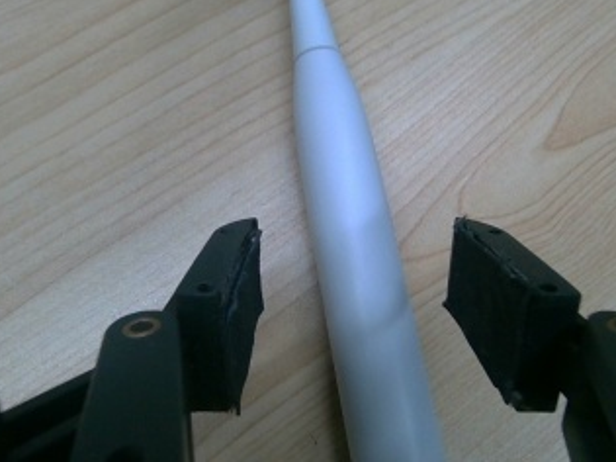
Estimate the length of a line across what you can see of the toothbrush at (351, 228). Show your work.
True size ~ 2.4 cm
Edges: (311, 236), (390, 221)
Apparent size = sqrt((390 - 311)**2 + (236 - 221)**2) = 80 px
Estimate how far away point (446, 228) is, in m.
0.14
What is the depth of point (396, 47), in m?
0.16
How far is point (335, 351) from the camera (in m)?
0.12
